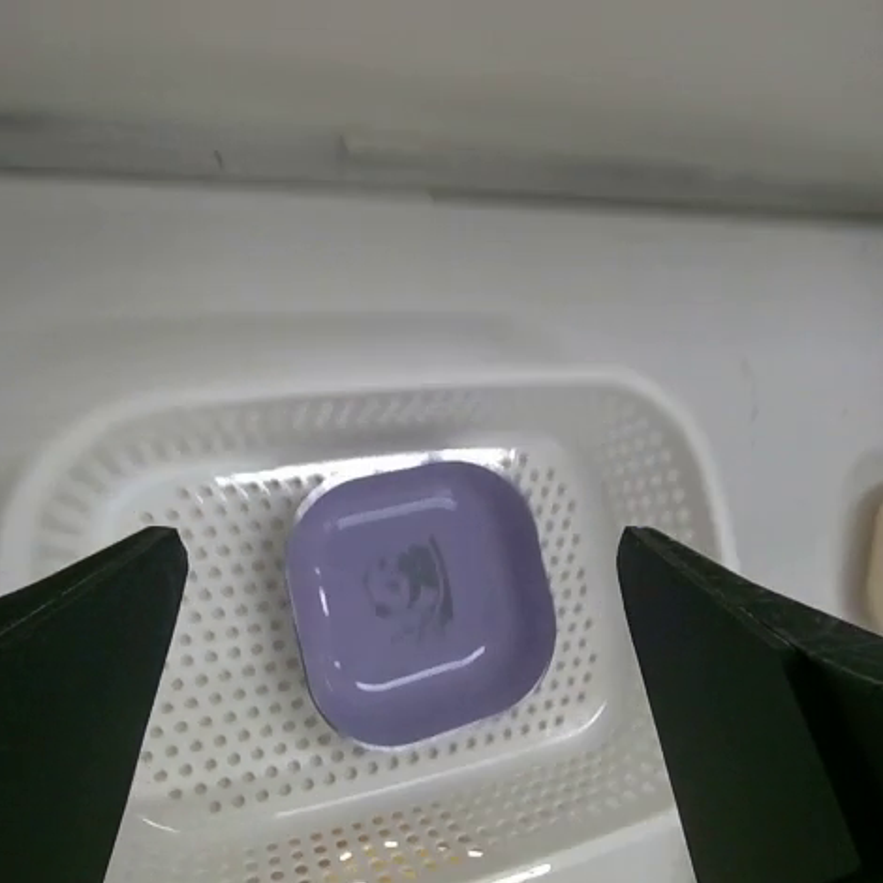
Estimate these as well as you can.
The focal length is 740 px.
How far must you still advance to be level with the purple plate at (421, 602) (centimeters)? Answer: 11.8 centimeters in the pointing direction.
